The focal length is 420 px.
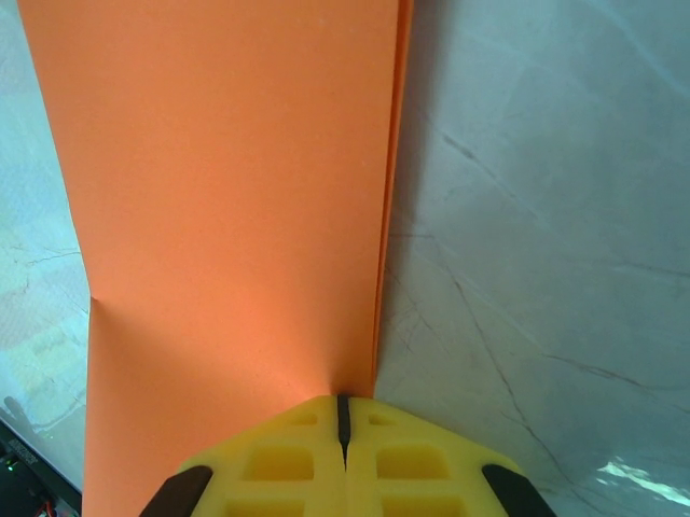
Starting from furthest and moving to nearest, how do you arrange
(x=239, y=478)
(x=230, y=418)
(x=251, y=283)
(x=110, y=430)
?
(x=110, y=430) > (x=230, y=418) > (x=251, y=283) > (x=239, y=478)

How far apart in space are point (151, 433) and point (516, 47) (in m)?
0.153

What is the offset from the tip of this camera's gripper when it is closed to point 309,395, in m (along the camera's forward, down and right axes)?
(0.001, -0.005, -0.008)

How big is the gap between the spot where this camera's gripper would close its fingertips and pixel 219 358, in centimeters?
3.6

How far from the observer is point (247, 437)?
0.236 feet

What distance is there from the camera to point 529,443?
0.070 metres

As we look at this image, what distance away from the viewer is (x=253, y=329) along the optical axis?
0.308 feet

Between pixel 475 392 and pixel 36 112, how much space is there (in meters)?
0.126

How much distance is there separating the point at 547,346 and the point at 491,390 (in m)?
0.014

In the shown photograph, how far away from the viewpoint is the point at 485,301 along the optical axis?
62 millimetres

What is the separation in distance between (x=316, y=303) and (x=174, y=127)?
4.4 cm

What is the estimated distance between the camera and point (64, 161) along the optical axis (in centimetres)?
11.1

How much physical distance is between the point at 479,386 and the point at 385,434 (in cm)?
1.8

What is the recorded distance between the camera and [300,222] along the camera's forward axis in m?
0.074

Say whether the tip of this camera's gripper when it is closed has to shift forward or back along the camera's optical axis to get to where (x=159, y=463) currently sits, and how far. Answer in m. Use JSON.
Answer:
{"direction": "forward", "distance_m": 0.057}

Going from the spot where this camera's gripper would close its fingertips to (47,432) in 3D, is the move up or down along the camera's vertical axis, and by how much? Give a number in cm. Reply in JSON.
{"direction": "down", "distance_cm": 9.3}

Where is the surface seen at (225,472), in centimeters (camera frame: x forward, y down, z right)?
(6.2, 3.1, -1.7)

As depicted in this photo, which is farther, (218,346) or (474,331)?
(218,346)

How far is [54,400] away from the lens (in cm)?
25.0

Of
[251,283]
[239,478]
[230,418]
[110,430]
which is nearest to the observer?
[239,478]

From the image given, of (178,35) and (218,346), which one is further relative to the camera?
(218,346)

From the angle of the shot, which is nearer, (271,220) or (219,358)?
(271,220)

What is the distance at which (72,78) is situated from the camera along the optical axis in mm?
94

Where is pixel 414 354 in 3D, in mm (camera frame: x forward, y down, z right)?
(75, 17, 13)

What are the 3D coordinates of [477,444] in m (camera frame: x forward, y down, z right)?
(0.069, 0.030, 0.022)

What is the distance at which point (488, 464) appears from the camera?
0.063 m

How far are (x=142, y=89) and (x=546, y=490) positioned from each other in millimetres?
105
